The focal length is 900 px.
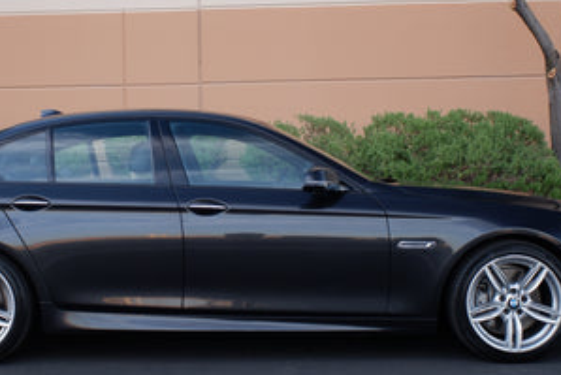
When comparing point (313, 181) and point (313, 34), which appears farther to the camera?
point (313, 34)

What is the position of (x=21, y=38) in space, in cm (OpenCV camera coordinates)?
(-298, -171, 1012)

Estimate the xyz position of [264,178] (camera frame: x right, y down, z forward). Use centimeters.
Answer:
(-9, -5, 516)

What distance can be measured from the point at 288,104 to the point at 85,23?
2514 mm

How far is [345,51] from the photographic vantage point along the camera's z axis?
10278mm

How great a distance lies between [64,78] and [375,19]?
11.9 ft

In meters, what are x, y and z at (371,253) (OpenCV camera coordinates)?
(0.50, 0.36, 5.04)

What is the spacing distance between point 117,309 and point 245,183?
1012 millimetres

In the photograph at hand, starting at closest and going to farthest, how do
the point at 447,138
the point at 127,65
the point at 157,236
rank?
1. the point at 157,236
2. the point at 447,138
3. the point at 127,65

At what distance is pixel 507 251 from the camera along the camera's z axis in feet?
16.9

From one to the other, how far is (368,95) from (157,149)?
18.0 feet

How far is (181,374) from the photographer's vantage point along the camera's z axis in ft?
16.0

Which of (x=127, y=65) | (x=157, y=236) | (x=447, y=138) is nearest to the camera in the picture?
(x=157, y=236)

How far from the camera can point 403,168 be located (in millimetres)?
8281

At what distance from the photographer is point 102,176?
511 centimetres

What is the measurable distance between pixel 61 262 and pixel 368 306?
172 centimetres

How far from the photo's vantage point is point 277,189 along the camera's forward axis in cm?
513

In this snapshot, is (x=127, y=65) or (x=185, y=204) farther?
(x=127, y=65)

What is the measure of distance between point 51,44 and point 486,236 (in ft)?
21.6

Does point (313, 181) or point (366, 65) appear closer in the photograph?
point (313, 181)

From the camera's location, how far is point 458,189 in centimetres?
548

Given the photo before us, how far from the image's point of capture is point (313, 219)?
505 centimetres

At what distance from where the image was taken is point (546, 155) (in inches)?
335
